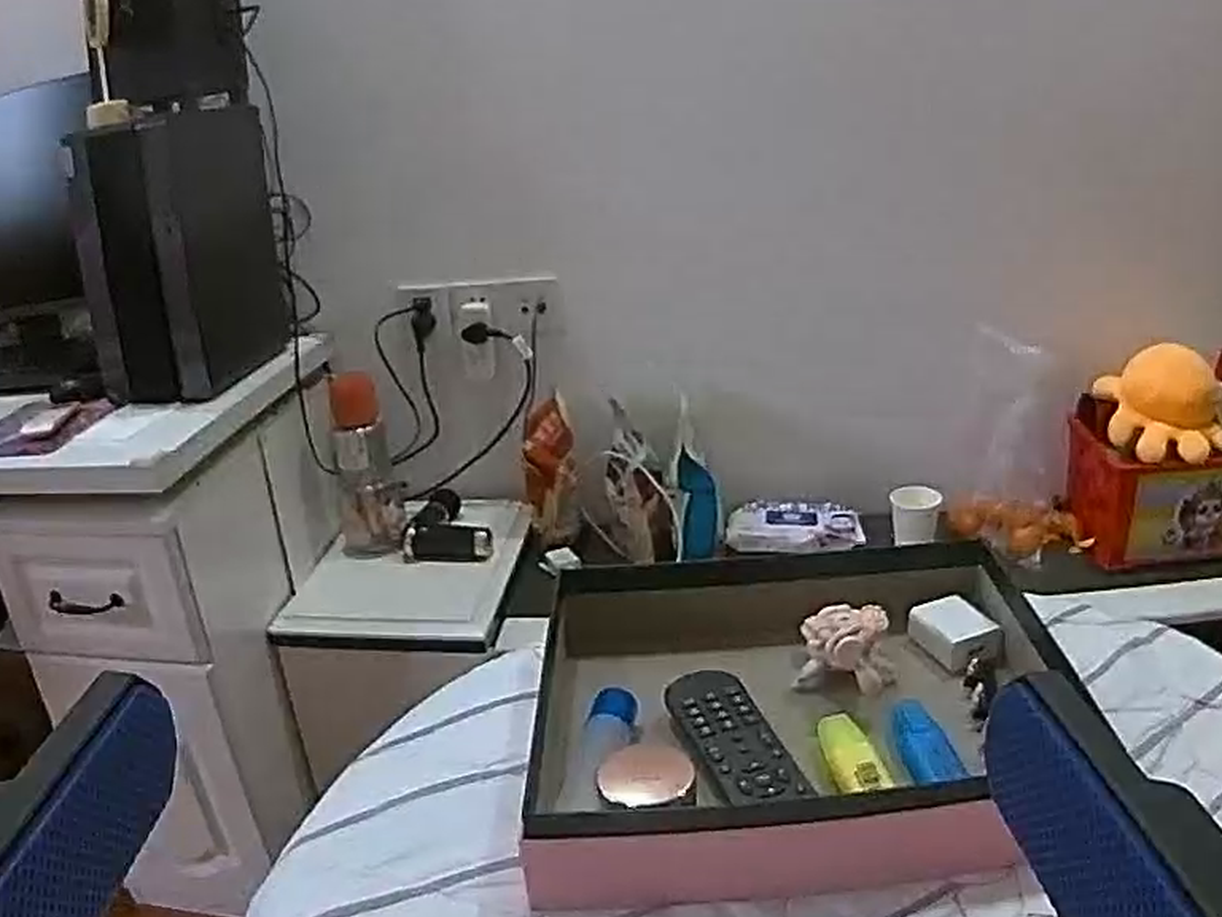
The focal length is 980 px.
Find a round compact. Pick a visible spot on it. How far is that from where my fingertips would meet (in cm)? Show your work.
Where the fingertips would meet: at (568, 650), depth ≈ 13.1 cm
Round compact: at (643, 774), depth ≈ 41.9 cm
Forward = object depth - fingertip depth = 41.9 - 13.1 = 28.8 cm
Right of the fingertips ≈ 3.3 cm
Down from the fingertips ≈ 13.7 cm
Distance = √(forward² + right² + down²) = √(28.8² + 3.3² + 13.7²) = 32.1 cm
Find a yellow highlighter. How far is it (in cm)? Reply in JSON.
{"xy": [847, 752], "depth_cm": 46.5}
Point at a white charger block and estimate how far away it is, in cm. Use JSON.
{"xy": [944, 629], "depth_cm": 55.4}
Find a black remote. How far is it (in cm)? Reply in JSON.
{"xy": [715, 715], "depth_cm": 50.8}
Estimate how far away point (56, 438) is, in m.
1.098
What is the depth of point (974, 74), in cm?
125.2
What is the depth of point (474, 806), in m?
0.478
